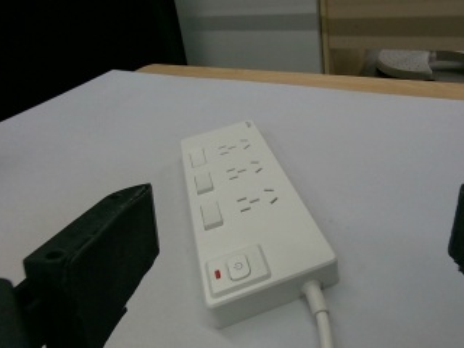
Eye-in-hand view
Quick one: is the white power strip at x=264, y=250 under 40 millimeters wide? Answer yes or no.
No.

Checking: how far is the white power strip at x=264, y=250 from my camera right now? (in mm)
210

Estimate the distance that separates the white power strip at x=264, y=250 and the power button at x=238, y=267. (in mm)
22

